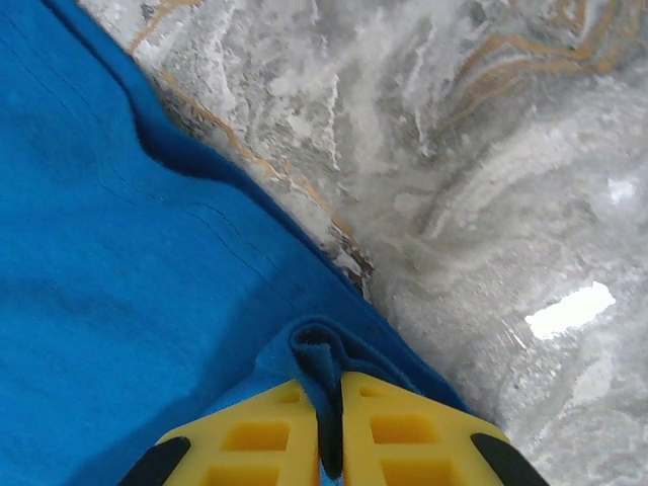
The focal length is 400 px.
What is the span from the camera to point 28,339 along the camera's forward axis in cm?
14.4

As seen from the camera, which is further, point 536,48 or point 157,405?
point 157,405

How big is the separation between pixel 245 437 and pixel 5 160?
4.52 inches

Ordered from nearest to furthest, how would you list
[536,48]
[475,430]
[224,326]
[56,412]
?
[475,430] → [536,48] → [224,326] → [56,412]

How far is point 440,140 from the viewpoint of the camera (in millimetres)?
97

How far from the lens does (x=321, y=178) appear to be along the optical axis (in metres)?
0.107

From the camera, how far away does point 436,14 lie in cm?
8.8

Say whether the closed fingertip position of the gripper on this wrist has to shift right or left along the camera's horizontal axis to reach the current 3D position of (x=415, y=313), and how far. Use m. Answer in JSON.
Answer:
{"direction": "right", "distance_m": 0.025}

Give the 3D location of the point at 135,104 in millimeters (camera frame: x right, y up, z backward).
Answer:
(-53, 39, -109)

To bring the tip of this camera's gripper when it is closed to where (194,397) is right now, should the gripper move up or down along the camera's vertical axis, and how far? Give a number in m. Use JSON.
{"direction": "down", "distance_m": 0.019}

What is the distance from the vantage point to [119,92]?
10.8cm

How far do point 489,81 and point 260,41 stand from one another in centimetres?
5.6

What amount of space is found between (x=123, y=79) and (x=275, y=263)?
66mm

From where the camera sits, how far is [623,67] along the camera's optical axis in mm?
84

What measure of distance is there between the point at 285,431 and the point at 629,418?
101mm

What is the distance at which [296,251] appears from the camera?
0.372 feet

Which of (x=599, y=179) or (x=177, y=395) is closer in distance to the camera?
(x=599, y=179)

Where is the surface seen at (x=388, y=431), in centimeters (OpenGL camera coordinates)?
(1.2, -3.5, -7.2)

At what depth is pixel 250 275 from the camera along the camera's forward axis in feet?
0.388

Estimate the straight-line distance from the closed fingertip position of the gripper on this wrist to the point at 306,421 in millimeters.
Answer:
25

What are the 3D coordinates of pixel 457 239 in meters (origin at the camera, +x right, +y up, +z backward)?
(0.035, 0.001, -0.104)

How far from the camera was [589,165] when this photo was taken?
0.299ft

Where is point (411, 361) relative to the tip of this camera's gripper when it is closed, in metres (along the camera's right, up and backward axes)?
(0.024, 0.001, -0.022)

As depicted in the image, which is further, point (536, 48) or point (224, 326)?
point (224, 326)

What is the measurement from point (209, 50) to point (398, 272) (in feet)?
0.256

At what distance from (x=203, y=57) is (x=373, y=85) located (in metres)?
0.046

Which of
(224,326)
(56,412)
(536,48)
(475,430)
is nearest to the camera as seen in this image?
(475,430)
